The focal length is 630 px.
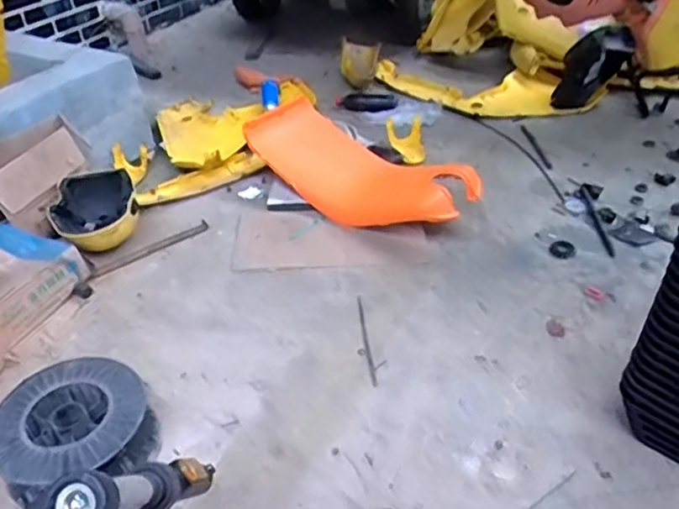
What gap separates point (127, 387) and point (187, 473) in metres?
0.570

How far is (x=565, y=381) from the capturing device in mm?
1182

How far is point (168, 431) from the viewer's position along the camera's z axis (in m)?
1.141

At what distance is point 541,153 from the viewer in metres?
1.556

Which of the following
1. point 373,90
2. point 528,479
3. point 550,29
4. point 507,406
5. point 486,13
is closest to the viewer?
point 528,479

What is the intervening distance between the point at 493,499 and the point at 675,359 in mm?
366

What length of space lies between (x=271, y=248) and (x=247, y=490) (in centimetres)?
61.9

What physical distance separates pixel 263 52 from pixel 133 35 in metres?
0.485

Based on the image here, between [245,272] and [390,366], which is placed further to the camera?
[245,272]

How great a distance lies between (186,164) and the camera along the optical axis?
1.686 metres

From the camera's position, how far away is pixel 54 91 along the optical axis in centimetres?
151.7

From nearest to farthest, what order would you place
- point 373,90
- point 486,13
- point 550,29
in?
point 550,29
point 486,13
point 373,90

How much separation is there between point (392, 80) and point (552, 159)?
57.0 cm

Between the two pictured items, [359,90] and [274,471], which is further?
[359,90]

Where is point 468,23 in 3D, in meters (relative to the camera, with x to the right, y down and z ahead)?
(0.367, -0.656, 1.777)

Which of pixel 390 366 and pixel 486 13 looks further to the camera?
pixel 486 13

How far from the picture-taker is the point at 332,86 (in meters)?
1.916

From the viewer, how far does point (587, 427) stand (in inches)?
43.39

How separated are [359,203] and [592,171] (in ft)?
1.818

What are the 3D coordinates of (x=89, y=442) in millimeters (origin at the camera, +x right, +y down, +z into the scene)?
(-402, 302, 1006)

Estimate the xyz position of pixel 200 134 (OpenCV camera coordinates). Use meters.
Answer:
(-0.404, -0.348, 1.817)

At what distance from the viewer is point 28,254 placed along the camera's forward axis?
143.8cm

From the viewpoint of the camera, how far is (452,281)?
1.379 meters
